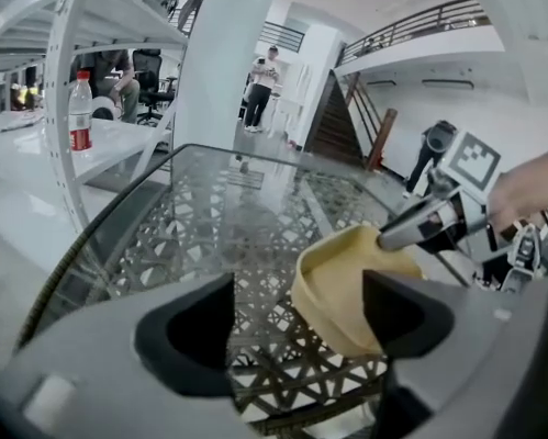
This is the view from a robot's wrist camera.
Can you tell me whether the spot at pixel column 432, row 98 or the spot at pixel column 287, row 321 is closer to the camera?
The spot at pixel column 287, row 321.
Can you tell me whether the spot at pixel column 389, row 76 or the spot at pixel column 317, row 279 is closer to the camera?
The spot at pixel column 317, row 279.
Can you tell me whether the spot at pixel column 151, row 277 or the spot at pixel column 392, row 182 is closer to the camera?
The spot at pixel column 151, row 277.
What distance separates the spot at pixel column 395, row 178 from the camera?
3.14 m.
Taking depth into account, what's the distance between the spot at pixel column 287, row 321 and the spot at pixel column 317, row 279?
0.06 m.
What's the 3D distance the spot at pixel column 432, row 98 to the spot at pixel column 395, row 178?
1.99 m.
Measure the spot at pixel column 392, row 182 to the spot at pixel column 151, row 277, straight line.
3.61 m.
